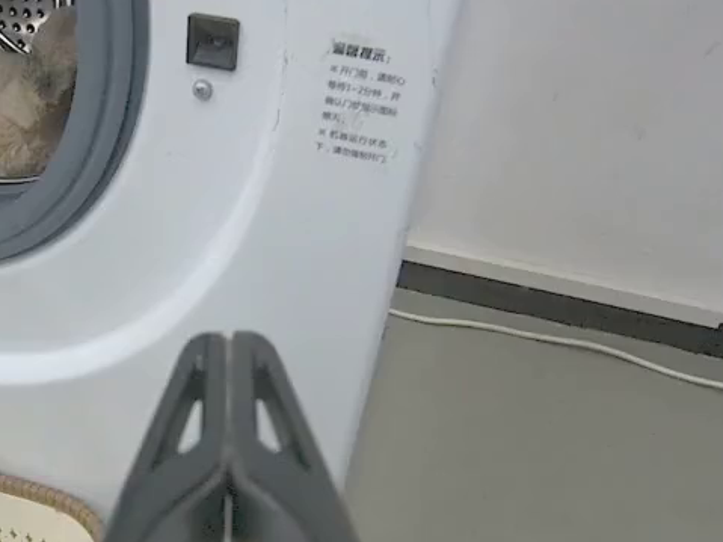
Input: Estimate how far from the lens the point at (216, 80) is. I need it in centimetres.
Output: 32.4 cm.
Input: More than 50 cm between the camera and the point at (628, 495)?
Output: Yep.
Input: The point at (479, 251) — depth, in centimetres?
Output: 95.2 cm.
Input: Please tell me the depth of the point at (574, 166) as seen from the camera. I need it in centimetres.
Output: 87.5 cm.
